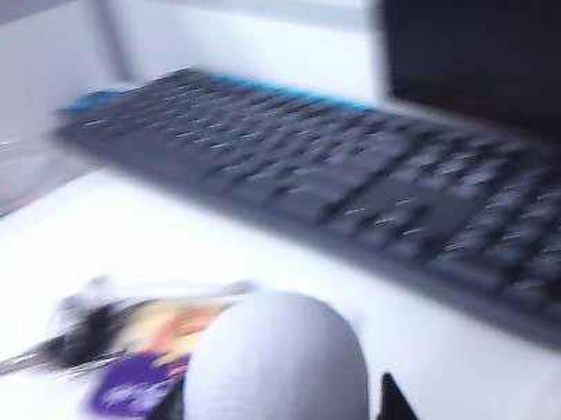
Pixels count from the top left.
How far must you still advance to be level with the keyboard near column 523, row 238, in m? 0.179 m
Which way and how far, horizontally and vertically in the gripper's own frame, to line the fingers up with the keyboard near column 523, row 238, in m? Right 0.090 m; down 0.122 m
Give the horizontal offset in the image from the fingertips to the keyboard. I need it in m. Right 0.090 m
